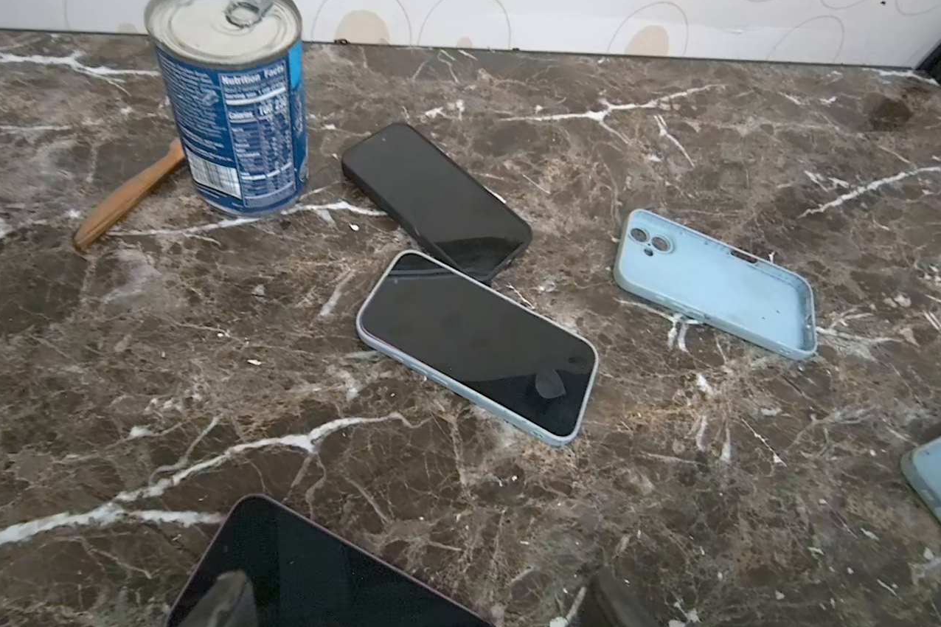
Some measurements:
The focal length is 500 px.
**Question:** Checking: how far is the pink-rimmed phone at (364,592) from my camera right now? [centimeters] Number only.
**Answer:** 24.0

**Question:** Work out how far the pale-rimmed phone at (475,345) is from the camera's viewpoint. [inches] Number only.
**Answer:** 12.4

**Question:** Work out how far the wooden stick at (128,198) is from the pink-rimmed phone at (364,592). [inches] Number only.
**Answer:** 11.3

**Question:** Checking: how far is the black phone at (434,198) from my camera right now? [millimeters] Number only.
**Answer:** 382

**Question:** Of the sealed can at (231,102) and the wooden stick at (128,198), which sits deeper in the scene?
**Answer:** wooden stick

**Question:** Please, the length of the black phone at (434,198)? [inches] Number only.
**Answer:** 6.0

